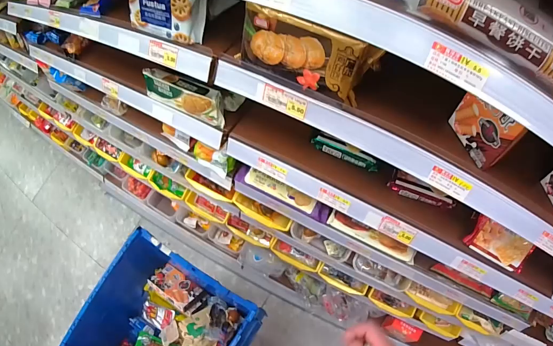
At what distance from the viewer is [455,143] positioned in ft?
1.410

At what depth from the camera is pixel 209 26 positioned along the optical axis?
20.20 inches

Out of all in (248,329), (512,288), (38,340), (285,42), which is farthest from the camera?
(38,340)

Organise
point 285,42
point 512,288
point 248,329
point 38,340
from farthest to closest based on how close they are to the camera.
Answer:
point 38,340
point 248,329
point 512,288
point 285,42

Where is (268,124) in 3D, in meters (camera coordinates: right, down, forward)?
(-0.017, -0.095, 0.654)

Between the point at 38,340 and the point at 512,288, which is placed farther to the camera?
the point at 38,340

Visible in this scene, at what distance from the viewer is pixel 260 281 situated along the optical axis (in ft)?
4.691

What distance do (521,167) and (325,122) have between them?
1.061ft

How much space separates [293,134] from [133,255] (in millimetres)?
589

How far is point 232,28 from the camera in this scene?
50.8 cm

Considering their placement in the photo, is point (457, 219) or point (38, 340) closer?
point (457, 219)

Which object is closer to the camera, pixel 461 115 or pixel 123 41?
pixel 461 115

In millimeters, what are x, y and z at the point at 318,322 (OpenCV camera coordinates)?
(190, 694, 1418)

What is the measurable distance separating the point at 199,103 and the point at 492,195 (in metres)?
0.538

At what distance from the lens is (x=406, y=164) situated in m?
0.431

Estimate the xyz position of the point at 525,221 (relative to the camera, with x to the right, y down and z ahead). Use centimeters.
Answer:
(36.6, 6.6, 38.1)

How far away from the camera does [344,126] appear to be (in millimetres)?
450

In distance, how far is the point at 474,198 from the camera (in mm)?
406

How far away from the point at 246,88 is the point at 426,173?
0.951 ft

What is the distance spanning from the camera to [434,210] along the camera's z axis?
578mm

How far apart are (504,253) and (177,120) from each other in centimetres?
73.1

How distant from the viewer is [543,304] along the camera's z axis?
0.503 metres

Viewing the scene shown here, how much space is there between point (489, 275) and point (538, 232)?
0.660 ft
